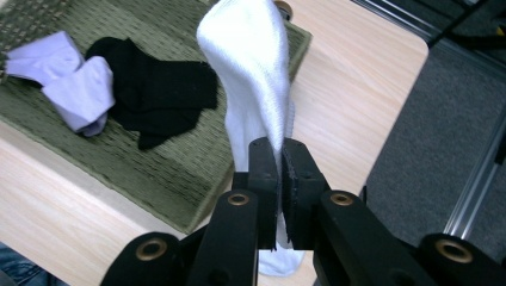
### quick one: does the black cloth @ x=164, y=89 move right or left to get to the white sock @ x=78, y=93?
left

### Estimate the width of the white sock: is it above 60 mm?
Yes.

